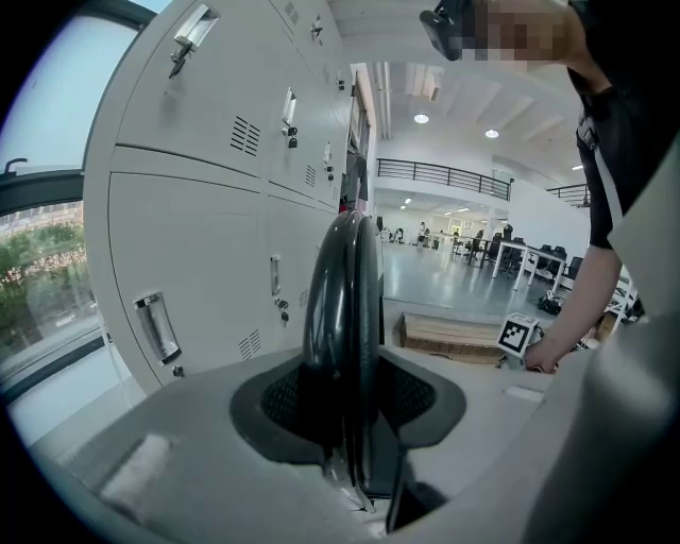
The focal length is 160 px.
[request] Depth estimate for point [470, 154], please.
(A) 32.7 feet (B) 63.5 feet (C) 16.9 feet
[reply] C
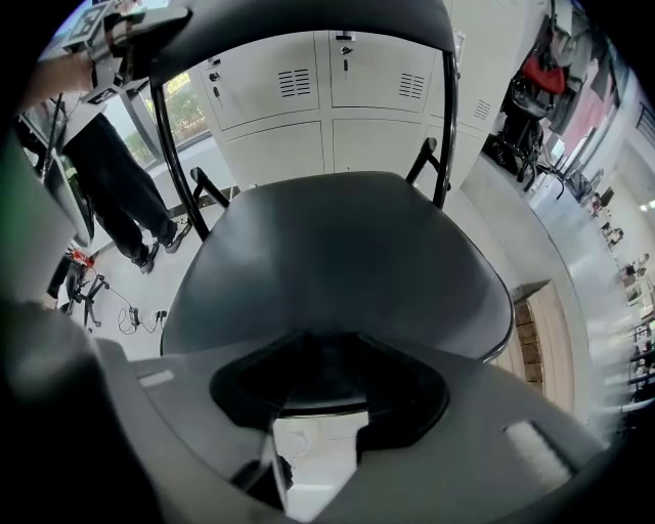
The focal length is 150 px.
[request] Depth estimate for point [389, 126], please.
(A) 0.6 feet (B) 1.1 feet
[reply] B
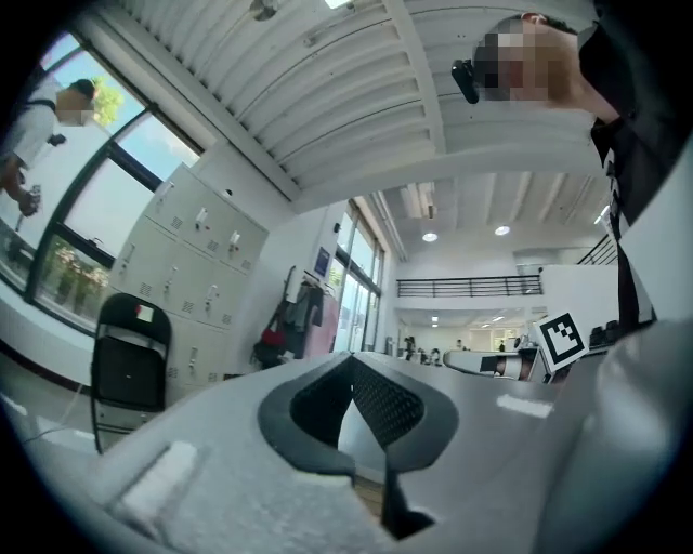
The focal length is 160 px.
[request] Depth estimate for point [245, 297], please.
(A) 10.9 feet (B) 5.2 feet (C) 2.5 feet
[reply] B
